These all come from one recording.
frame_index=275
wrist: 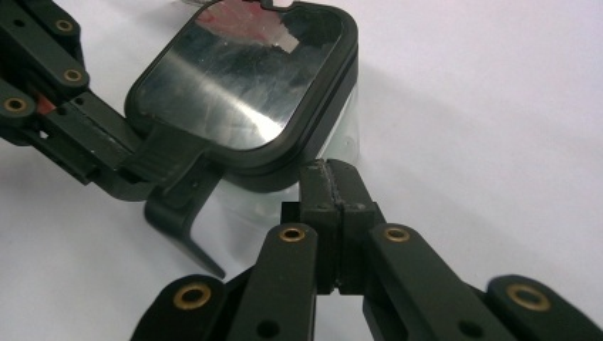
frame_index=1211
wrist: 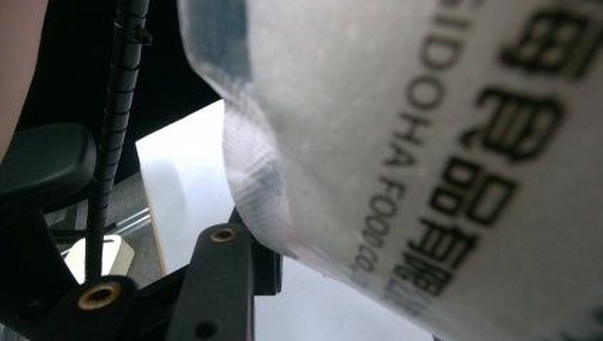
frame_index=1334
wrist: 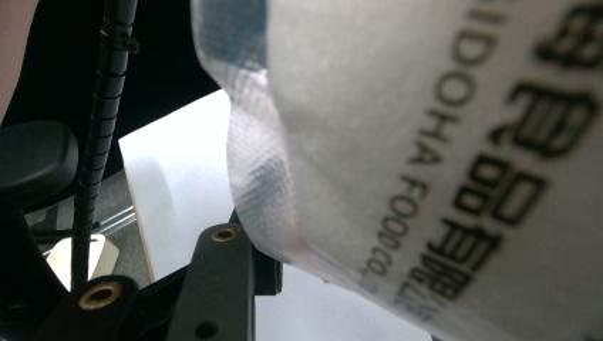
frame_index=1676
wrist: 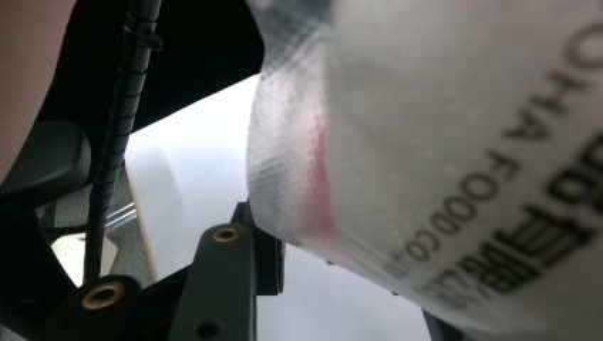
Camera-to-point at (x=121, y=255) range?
43.6 in from the camera.

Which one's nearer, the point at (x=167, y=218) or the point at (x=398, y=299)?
The point at (x=398, y=299) is the nearer one.

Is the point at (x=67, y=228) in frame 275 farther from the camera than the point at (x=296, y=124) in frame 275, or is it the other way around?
It's the point at (x=67, y=228) in frame 275.

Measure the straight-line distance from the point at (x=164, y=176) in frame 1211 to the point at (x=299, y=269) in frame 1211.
Best guess: 7.1 in.

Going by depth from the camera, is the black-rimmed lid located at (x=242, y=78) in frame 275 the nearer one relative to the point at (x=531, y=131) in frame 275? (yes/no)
yes

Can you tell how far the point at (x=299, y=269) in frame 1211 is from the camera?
Roughly 8.6 in.

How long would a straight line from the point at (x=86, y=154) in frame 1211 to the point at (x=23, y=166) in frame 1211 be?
Around 1.5 in, point to point.

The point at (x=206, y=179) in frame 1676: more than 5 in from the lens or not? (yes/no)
yes

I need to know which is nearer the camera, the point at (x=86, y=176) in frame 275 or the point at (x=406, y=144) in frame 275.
The point at (x=86, y=176) in frame 275 is in front.

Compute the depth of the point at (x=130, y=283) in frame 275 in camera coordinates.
Roughly 7.0 in from the viewpoint.

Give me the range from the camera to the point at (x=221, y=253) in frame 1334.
Somewhere near 3.2 in.

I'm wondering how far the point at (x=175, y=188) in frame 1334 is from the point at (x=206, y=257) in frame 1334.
Estimated: 9.2 in.

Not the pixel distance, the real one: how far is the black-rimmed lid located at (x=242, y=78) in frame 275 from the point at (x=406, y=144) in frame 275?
About 4.2 in apart.

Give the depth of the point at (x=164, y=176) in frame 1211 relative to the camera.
Maybe 12.4 in.

